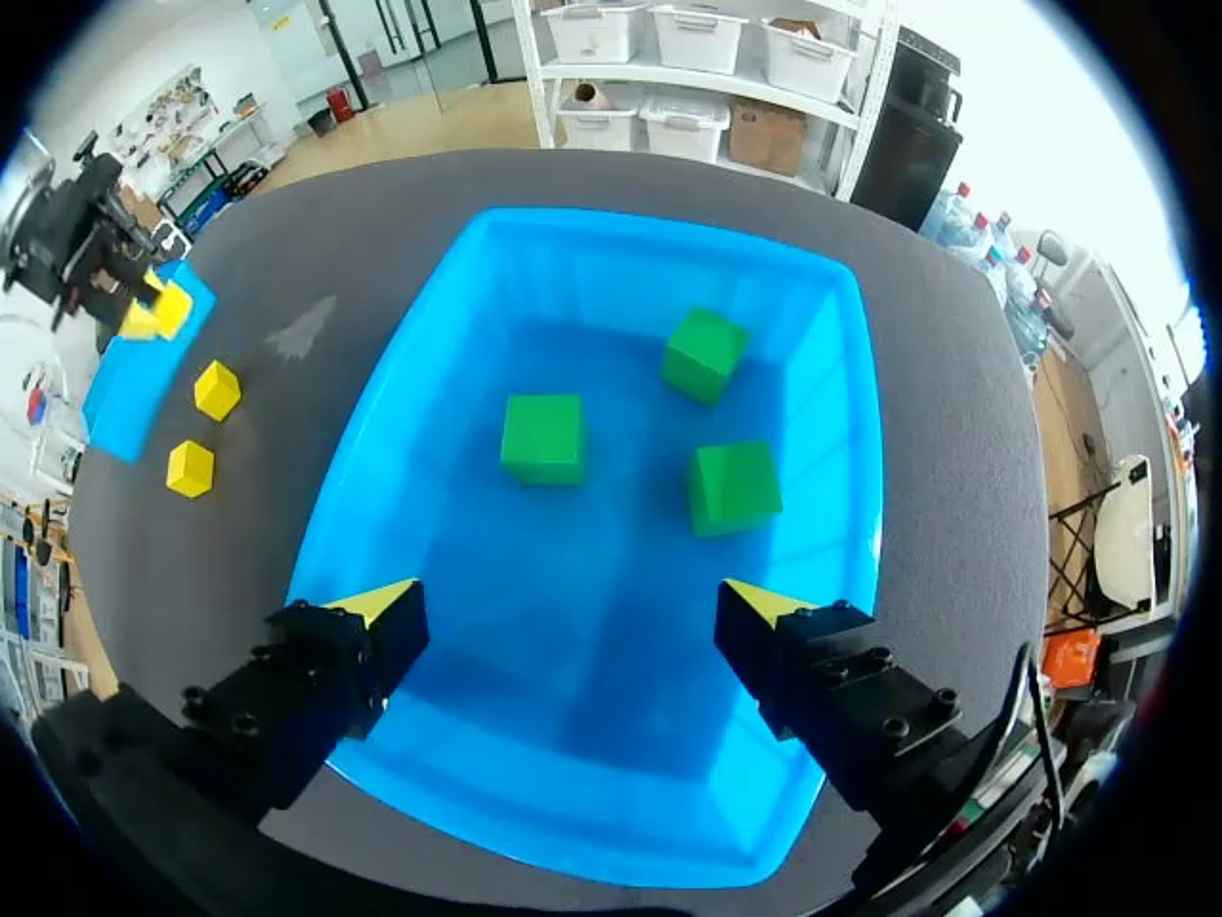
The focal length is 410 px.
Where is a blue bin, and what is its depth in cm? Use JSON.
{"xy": [569, 726], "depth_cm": 13.8}
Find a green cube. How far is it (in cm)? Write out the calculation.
Position in the image: (545, 430)
Edges: (503, 440), (583, 440)
Apparent size = 583 - 503 = 80 px
Physical size ~ 3.1 cm
Distance from the camera = focal length * physical size / apparent size = 410 * 3.1 / 80 = 15.9 cm
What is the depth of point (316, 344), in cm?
23.9
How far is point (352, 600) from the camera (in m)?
0.084
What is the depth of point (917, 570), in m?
0.148
